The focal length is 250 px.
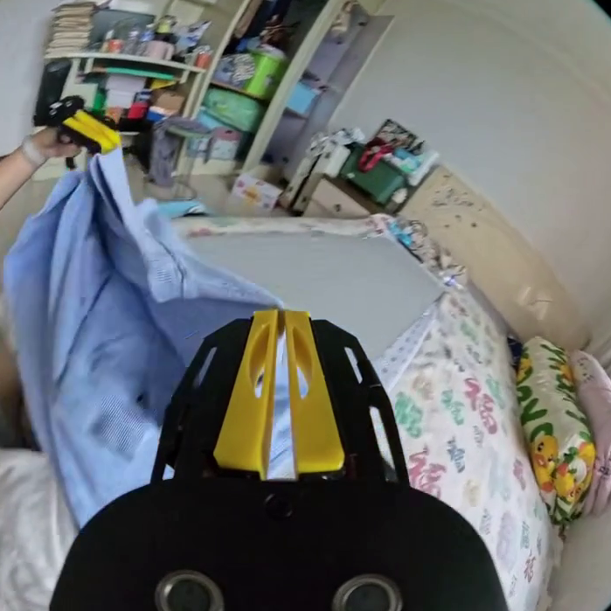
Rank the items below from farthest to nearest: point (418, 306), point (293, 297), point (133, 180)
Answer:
1. point (133, 180)
2. point (418, 306)
3. point (293, 297)

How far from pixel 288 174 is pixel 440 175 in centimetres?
215.6

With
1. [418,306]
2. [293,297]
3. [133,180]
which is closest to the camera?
[293,297]

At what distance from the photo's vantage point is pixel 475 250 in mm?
2381

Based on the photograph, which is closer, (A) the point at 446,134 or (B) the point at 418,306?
(B) the point at 418,306

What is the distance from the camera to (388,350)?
0.83 m

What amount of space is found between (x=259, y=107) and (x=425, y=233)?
2.44m

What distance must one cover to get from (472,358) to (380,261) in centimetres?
76.9

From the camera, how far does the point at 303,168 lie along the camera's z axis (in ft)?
8.76

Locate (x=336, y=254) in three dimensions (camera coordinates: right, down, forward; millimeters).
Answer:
(145, -237, 1147)

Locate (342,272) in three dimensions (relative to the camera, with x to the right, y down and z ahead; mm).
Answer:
(157, -140, 1043)

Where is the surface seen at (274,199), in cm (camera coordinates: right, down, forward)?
(-33.0, -120.3, 265.9)

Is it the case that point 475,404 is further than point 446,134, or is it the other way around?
point 446,134

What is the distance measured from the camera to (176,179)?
226.6 centimetres

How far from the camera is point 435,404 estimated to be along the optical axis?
0.77 metres

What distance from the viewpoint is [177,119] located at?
1.61 m

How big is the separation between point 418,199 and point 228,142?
2421 mm

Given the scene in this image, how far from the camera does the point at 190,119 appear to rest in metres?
1.68

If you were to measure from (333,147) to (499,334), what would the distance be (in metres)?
2.54

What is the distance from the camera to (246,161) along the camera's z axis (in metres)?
2.77

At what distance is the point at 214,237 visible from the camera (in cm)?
77.0

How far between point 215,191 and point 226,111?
1.03 metres
